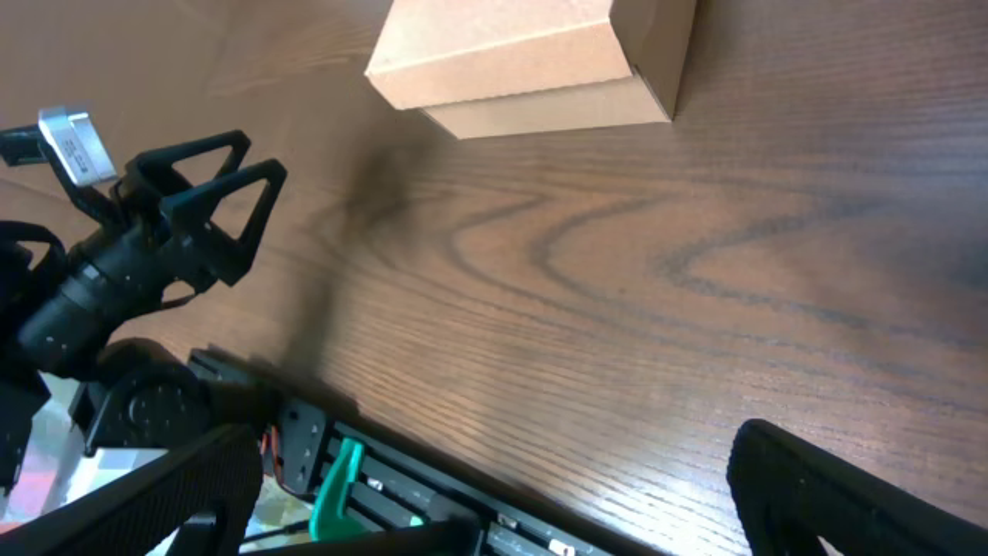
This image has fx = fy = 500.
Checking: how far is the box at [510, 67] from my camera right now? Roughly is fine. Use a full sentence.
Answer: The box appears at a camera distance of 0.30 metres.
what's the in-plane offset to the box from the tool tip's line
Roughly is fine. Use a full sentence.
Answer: For the TCP to aim directly at the box, the required in-plane correction is 0.01 metres to the right and 0.06 metres up.
